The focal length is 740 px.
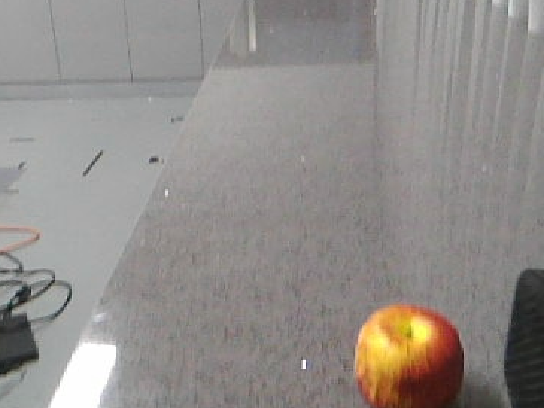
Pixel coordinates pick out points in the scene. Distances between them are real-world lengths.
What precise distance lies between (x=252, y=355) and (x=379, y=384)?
0.128m

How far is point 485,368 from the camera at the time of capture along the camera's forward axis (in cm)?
56.3

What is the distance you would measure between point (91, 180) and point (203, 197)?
7.452 feet

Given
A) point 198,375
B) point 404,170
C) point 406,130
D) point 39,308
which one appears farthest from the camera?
point 39,308

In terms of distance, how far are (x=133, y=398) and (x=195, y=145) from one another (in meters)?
0.515

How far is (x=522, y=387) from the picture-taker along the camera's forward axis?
0.388 feet

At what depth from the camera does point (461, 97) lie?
1.156 metres

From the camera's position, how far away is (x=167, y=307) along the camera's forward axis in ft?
2.143

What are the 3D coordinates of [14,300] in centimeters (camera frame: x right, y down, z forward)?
(-77.7, 28.8, 224.4)

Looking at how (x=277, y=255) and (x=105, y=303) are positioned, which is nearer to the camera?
(x=105, y=303)

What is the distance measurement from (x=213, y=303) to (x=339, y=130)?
452mm

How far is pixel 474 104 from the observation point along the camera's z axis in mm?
1123

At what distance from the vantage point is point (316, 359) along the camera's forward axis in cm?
58.0

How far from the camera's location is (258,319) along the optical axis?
2.074 ft

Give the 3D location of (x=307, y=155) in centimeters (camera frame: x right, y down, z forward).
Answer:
(4.6, -6.3, 96.0)

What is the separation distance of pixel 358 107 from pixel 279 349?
0.612 meters

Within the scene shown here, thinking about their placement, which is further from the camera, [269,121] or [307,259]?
[269,121]

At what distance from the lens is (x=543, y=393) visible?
0.111m

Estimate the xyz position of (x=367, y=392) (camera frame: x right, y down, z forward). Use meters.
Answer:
(0.063, 0.124, 0.506)

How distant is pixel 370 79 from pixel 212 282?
68.5cm

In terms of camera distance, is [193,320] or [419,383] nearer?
[419,383]

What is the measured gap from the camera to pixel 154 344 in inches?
23.80

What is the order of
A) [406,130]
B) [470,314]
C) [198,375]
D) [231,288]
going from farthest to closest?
[406,130]
[231,288]
[470,314]
[198,375]
